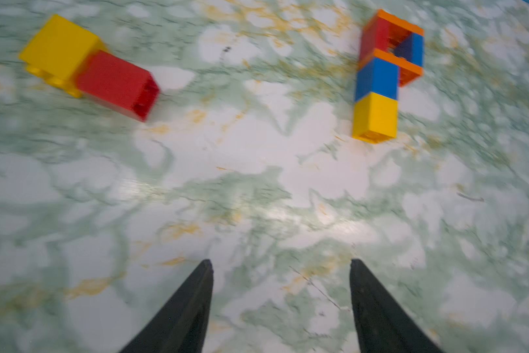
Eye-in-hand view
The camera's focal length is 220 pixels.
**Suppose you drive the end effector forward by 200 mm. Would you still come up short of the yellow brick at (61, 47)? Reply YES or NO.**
NO

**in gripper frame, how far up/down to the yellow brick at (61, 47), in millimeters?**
up 77 mm

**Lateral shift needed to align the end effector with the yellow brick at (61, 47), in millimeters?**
left 154 mm

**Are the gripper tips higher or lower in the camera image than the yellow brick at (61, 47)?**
lower

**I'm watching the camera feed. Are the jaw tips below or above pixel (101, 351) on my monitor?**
above

